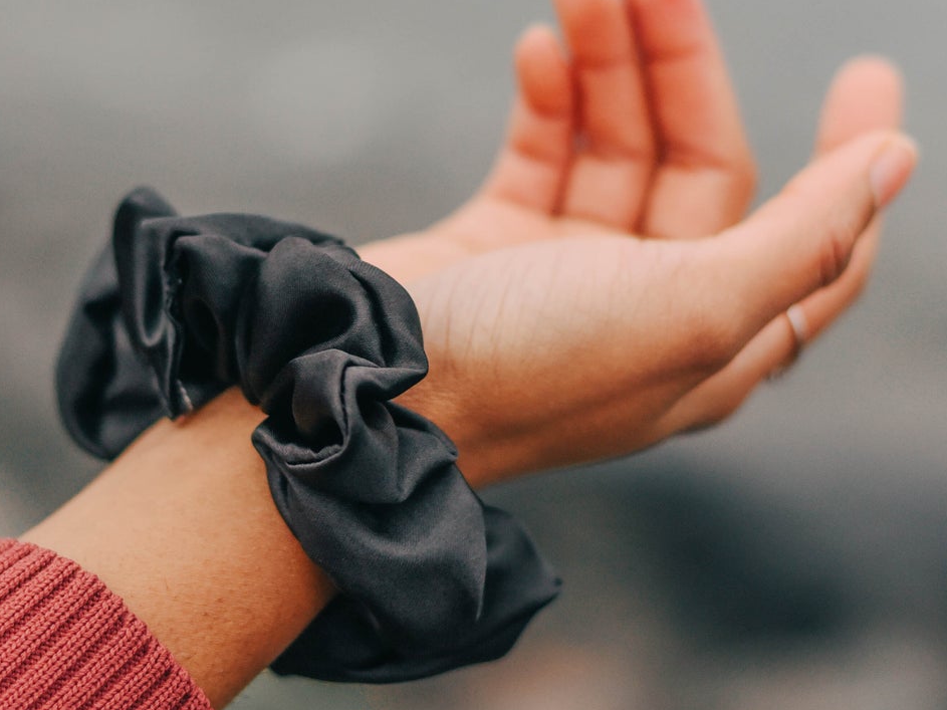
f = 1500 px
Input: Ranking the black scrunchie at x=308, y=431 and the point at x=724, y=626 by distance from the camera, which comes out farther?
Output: point at x=724, y=626
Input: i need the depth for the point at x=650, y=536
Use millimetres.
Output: 399
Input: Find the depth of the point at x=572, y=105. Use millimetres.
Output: 406
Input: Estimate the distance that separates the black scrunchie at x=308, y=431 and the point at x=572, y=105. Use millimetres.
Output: 162
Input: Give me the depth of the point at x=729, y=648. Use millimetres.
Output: 389
